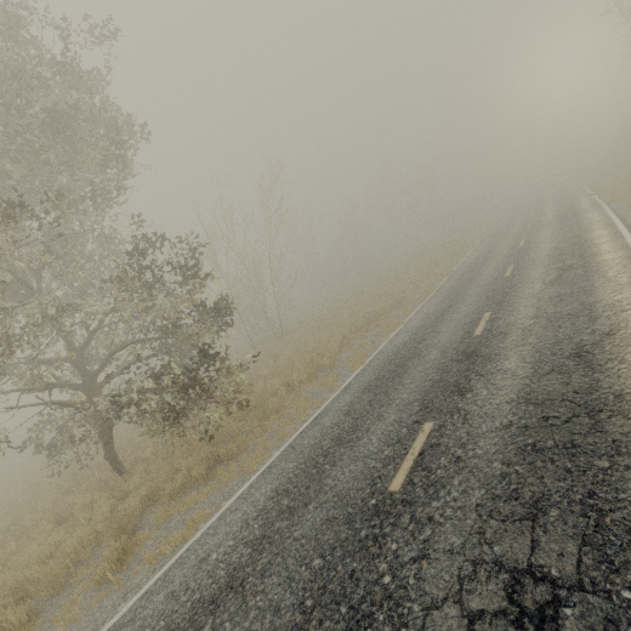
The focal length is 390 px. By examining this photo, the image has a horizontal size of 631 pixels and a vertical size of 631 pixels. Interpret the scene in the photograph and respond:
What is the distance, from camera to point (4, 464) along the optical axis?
90.6ft

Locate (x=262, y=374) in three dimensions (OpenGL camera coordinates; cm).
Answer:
(-238, -256, -1717)

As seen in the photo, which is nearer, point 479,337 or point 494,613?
point 494,613

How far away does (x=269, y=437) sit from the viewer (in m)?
10.6

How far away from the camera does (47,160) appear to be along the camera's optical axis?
953 cm

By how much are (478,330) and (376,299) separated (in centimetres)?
1392

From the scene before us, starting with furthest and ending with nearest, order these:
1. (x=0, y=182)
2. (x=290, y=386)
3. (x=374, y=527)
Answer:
(x=290, y=386), (x=0, y=182), (x=374, y=527)

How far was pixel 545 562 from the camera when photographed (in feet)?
12.8

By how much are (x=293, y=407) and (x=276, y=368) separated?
18.9 feet

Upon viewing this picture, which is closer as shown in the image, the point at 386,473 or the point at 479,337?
the point at 386,473

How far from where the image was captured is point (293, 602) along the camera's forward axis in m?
4.61

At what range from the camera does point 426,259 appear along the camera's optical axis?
106ft

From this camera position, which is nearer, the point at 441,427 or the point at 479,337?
the point at 441,427

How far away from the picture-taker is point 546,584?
3700 mm

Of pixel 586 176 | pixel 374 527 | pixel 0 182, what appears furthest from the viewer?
pixel 586 176

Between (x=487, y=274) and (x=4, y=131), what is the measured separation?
1703 centimetres

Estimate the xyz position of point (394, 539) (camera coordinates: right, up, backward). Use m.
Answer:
(0.92, -2.64, -4.87)

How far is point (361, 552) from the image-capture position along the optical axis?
4885mm

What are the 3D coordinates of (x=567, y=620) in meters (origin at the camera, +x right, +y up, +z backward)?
(1.97, -2.39, -3.38)

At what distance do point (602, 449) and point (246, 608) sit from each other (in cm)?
462

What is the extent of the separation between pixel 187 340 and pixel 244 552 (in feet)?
30.6
